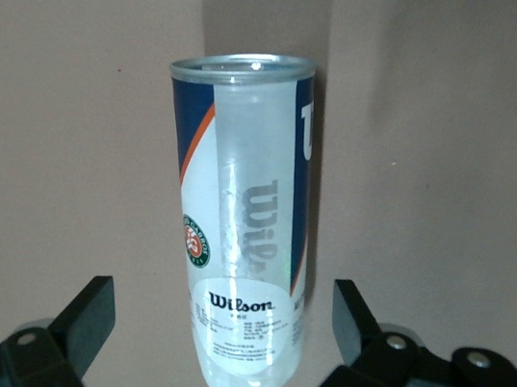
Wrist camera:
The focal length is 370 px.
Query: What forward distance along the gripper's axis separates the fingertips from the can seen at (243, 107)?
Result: That'd be 0.7 cm.
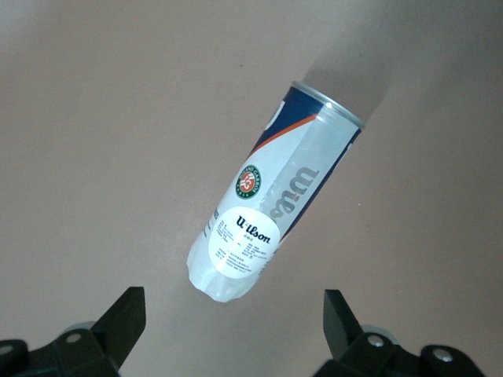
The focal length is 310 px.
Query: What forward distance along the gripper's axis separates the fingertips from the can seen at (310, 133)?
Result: That'd be 8.6 cm.
